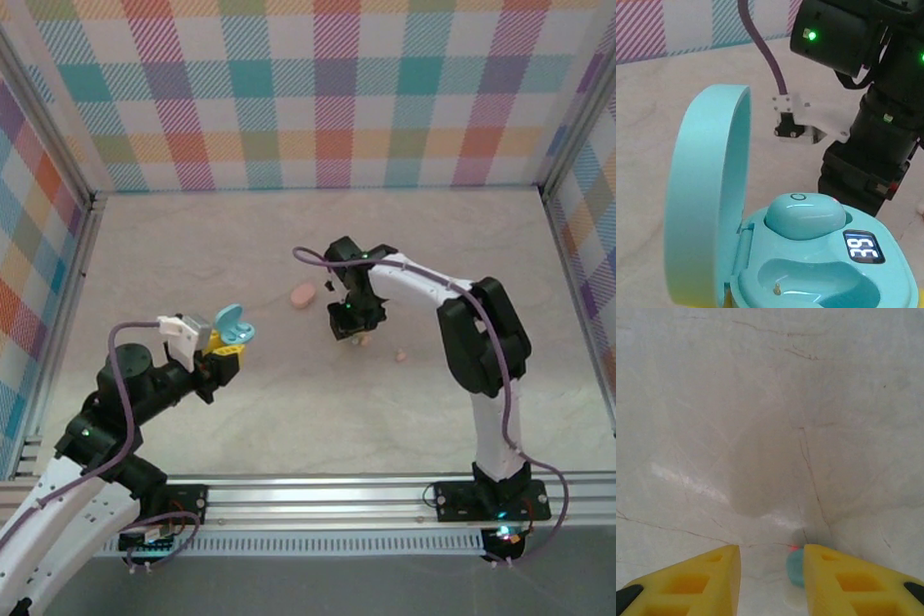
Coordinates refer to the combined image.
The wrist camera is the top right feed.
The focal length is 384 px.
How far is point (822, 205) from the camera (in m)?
0.093
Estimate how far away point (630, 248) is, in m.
0.350
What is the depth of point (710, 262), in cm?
6.0
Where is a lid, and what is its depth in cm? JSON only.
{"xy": [706, 193], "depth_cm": 5.7}
